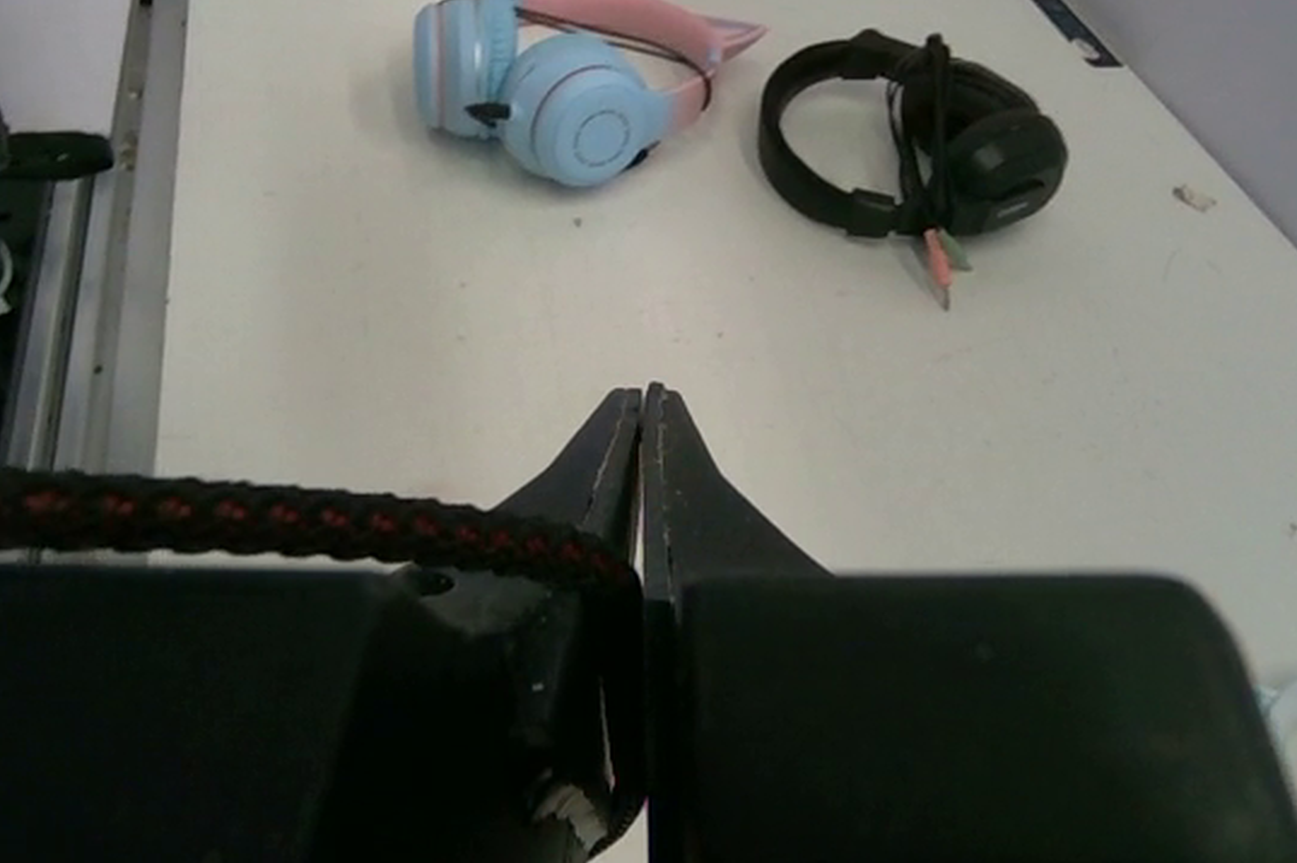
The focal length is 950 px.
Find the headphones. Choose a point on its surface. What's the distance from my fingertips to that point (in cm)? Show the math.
Where the fingertips would meet: at (643, 413), depth ≈ 14.9 cm
Headphones: at (572, 112), depth ≈ 49.1 cm
Ahead = object depth - fingertip depth = 49.1 - 14.9 = 34.2 cm
Right of the fingertips ≈ -5.1 cm
Down from the fingertips ≈ -11.8 cm
Total distance = sqrt(ahead^2 + right^2 + down^2) = sqrt(34.2^2 + (-5.1)^2 + (-11.8)^2) = 36.5 cm
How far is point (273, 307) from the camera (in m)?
0.455
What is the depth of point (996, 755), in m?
0.030
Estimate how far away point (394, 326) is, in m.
0.460
